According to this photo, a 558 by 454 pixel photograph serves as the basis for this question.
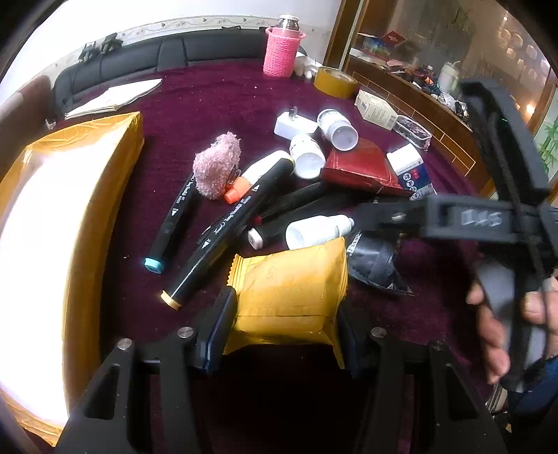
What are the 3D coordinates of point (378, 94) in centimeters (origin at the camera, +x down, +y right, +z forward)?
(-82.2, 57.5, 94.5)

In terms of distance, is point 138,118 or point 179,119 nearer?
point 138,118

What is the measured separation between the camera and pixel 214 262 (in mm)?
138

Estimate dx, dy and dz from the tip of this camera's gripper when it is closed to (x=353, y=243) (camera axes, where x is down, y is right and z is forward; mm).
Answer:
(-29, 54, 20)

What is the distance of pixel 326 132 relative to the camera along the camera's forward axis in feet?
0.683

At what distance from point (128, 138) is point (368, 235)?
0.241 meters

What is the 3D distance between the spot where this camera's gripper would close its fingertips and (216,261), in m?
0.051

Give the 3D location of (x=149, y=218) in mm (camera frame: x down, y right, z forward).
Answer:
(-15, -110, 156)

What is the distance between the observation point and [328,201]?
0.604ft

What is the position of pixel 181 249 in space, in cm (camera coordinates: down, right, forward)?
(1.0, -7.3, 14.7)

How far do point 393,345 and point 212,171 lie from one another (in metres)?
0.155

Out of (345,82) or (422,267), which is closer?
(422,267)

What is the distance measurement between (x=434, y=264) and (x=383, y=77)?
1.223 meters

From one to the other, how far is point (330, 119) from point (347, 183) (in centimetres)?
8.6

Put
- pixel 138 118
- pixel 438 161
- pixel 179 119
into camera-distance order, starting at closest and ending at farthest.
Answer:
pixel 138 118
pixel 179 119
pixel 438 161

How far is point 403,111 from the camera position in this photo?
84.5 cm

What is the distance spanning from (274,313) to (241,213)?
0.262 ft

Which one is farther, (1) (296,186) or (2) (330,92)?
(2) (330,92)

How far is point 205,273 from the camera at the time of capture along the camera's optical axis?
0.132 metres

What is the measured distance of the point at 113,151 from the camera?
0.434ft

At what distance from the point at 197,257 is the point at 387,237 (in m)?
0.135

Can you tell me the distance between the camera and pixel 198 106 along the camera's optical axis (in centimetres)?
28.2

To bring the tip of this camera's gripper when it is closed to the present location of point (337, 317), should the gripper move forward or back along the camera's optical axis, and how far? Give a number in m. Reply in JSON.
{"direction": "back", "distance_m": 0.040}

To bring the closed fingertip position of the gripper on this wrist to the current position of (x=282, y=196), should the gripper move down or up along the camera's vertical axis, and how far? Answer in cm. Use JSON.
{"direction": "up", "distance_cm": 6.8}

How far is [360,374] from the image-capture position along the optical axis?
61 mm

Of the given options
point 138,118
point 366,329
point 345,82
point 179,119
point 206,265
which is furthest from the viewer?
point 345,82

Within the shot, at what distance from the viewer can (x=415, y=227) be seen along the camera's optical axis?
10.5 centimetres
